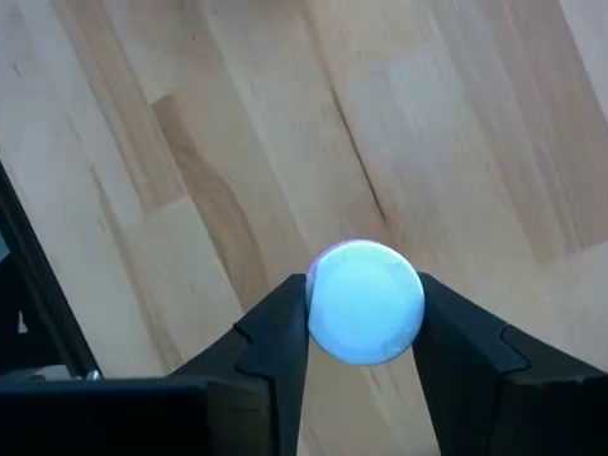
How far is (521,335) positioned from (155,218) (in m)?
0.183

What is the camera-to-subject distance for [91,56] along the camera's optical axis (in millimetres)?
206

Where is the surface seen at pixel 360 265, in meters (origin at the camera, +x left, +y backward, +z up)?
(-0.012, -0.090, -0.008)

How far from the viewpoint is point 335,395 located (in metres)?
0.200

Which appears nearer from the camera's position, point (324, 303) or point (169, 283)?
point (324, 303)

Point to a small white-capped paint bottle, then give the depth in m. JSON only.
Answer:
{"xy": [366, 302], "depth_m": 0.089}

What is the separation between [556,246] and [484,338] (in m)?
0.121

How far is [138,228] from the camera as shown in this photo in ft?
0.705

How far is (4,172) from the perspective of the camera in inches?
9.15

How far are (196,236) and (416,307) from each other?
0.141 metres

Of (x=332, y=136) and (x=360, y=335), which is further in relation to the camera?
(x=332, y=136)

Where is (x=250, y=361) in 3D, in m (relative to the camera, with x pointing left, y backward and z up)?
(0.008, -0.063, -0.020)

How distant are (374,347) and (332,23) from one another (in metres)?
0.141

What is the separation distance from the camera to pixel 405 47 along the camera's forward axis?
0.167 meters

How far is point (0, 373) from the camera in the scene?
0.583 metres

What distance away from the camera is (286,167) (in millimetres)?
189

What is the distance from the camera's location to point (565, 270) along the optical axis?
163 millimetres

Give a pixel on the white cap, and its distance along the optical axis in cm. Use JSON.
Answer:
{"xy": [319, 318], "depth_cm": 9.0}

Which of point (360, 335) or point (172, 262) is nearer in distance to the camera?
point (360, 335)
